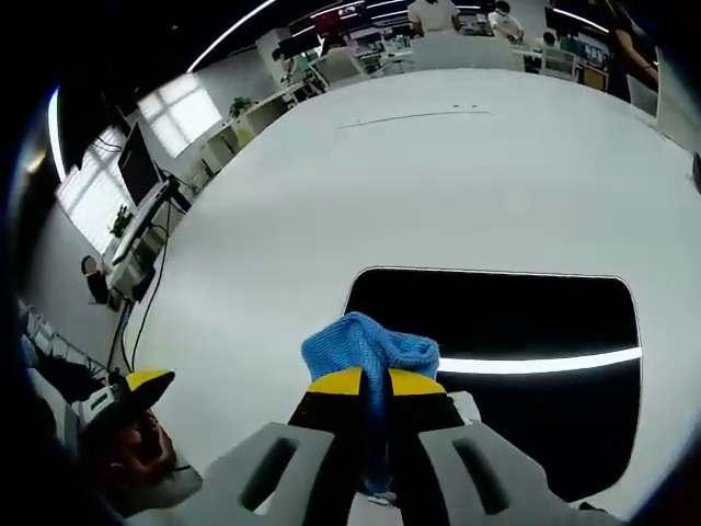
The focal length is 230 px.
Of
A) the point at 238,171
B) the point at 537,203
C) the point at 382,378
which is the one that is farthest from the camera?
the point at 238,171

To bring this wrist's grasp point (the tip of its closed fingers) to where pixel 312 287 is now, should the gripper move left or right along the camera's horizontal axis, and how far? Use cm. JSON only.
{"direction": "left", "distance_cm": 5.6}

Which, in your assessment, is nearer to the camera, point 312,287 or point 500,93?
point 312,287

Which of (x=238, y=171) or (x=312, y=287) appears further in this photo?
(x=238, y=171)

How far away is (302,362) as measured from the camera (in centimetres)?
15.9

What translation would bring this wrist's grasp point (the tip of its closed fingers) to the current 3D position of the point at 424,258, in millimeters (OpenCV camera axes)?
(37, -62, 51)

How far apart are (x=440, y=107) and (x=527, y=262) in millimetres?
380

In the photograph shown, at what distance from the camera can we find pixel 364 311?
16.3cm

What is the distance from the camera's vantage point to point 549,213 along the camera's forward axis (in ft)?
0.528

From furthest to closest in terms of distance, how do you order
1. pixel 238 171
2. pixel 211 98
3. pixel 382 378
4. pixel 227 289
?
pixel 211 98 → pixel 238 171 → pixel 227 289 → pixel 382 378

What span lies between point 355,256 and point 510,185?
0.178m

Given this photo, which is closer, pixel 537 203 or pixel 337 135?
pixel 537 203

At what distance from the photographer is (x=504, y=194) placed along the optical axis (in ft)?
0.624

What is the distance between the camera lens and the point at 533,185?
7.26 inches

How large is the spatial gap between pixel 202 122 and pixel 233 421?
4.965 metres

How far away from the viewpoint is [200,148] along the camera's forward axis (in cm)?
312.1

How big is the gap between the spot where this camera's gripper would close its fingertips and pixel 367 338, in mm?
24

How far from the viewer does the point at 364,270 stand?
0.185m

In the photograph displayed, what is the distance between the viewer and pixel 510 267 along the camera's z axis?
148 millimetres

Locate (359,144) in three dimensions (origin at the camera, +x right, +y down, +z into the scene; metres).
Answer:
(-0.007, -0.204, 0.346)

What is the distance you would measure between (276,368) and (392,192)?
0.678 ft

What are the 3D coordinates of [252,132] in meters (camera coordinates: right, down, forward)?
(-1.709, -2.060, 2.795)

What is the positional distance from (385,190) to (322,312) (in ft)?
0.493

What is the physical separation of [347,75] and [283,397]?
2.162 metres

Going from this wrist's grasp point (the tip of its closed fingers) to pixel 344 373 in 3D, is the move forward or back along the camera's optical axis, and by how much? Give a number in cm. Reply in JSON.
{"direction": "back", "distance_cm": 2.8}

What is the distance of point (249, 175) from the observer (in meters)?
0.446

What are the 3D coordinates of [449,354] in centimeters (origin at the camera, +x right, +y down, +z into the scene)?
(5.2, 5.4, 12.7)
